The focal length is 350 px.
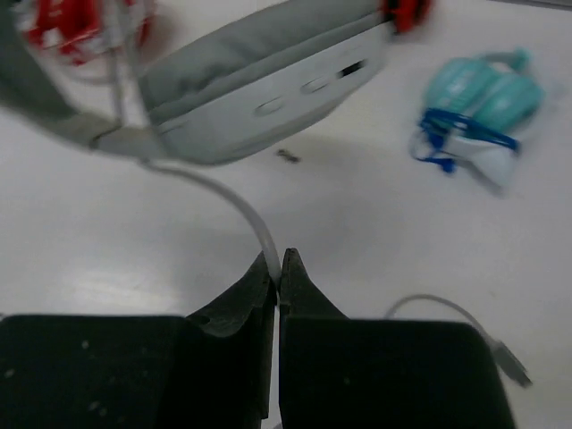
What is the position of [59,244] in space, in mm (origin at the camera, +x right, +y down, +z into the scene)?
(-247, 34, 366)

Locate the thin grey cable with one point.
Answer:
(234, 201)

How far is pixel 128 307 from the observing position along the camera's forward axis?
35.0 centimetres

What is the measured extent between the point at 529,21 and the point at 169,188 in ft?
1.910

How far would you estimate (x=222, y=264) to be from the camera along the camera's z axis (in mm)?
371

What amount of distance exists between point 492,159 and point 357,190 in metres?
0.151

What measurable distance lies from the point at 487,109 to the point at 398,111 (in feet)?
0.348

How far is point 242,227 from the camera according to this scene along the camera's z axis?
1.269 feet

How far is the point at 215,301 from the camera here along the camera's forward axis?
90 millimetres

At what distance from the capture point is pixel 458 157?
432 millimetres

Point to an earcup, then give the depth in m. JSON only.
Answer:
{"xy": [259, 76], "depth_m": 0.137}

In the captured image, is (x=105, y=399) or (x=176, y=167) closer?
(x=105, y=399)

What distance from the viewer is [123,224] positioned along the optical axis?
37.8 cm

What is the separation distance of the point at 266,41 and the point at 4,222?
389 millimetres

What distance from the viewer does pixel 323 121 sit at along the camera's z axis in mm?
441

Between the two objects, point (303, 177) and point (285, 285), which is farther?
point (303, 177)

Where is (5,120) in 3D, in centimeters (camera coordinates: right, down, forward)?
(-34.1, -10.9, 41.1)

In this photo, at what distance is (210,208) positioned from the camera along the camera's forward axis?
39.2 cm

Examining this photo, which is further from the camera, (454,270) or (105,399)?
(454,270)
